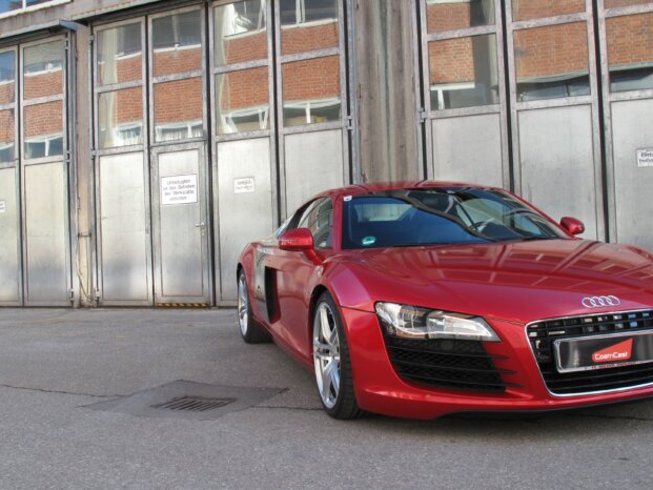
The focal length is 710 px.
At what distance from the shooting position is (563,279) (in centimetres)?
351

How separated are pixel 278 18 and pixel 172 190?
324 cm

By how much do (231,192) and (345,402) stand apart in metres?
7.69

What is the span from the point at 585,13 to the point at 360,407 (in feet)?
24.8

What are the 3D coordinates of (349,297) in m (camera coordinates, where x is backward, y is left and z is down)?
(-3.72, -0.12, 0.27)

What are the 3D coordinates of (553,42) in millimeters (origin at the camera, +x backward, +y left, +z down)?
(-9435, -3050, -2717)

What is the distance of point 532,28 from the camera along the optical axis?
31.3 ft

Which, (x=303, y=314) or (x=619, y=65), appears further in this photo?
(x=619, y=65)

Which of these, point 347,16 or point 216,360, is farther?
point 347,16

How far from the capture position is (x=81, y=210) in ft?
41.0

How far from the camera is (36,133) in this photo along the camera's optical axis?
13.0 meters

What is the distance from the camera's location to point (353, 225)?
15.2ft

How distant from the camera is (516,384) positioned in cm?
327

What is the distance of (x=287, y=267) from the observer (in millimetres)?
5093

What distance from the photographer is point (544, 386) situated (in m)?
3.26

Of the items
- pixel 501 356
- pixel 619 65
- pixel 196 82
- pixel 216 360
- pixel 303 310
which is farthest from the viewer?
pixel 196 82

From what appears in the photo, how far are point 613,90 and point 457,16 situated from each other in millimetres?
2356

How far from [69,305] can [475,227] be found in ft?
32.2

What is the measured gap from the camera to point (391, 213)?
4.73 meters

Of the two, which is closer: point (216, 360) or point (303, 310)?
point (303, 310)

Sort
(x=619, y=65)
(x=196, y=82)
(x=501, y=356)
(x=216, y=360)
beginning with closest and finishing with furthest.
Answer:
(x=501, y=356)
(x=216, y=360)
(x=619, y=65)
(x=196, y=82)

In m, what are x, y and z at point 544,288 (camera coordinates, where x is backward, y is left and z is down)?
(-3.39, -1.05, 0.21)

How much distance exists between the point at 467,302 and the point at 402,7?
7.68m
